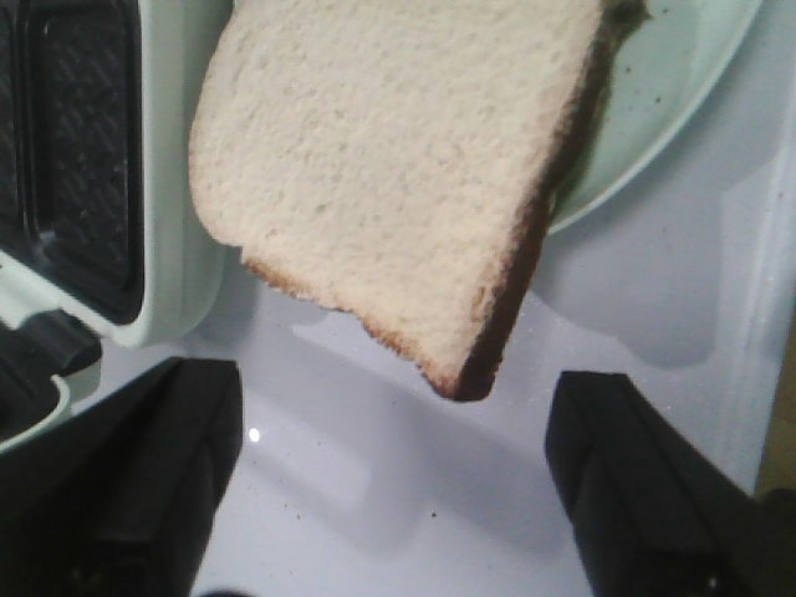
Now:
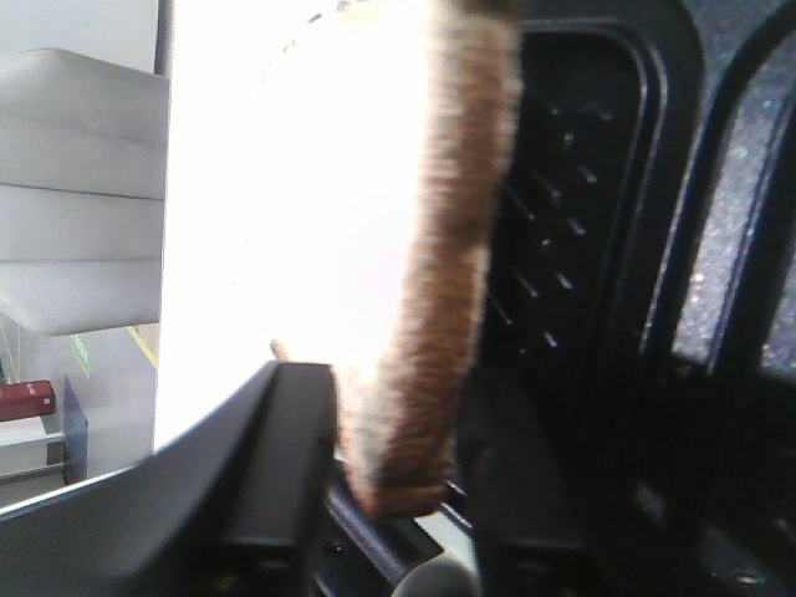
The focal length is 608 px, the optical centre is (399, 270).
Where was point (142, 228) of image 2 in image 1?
out of view
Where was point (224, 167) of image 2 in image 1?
out of view
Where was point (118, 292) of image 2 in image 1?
out of view
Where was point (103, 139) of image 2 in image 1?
out of view
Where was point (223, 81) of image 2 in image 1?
out of view
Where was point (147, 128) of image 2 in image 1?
out of view
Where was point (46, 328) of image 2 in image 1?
out of view
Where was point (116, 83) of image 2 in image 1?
out of view
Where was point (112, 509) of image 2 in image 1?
on the gripper
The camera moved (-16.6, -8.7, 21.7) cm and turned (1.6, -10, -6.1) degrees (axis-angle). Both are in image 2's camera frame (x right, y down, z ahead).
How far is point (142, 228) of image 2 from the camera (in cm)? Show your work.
In image 1: out of view, so can't triangulate
Depth ~ 119.3 cm
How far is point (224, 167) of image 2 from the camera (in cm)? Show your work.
In image 1: out of view, so can't triangulate
Depth ~ 42.8 cm
